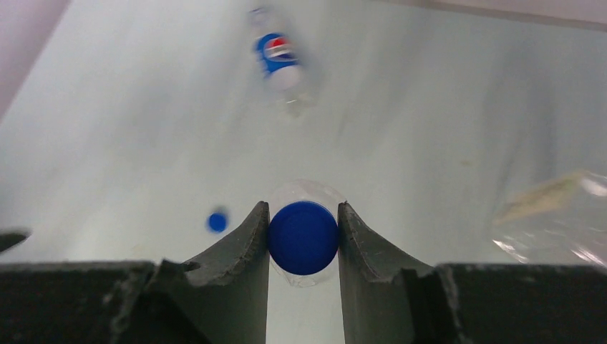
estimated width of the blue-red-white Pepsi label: 5.9 cm
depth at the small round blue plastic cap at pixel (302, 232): 12.4 cm
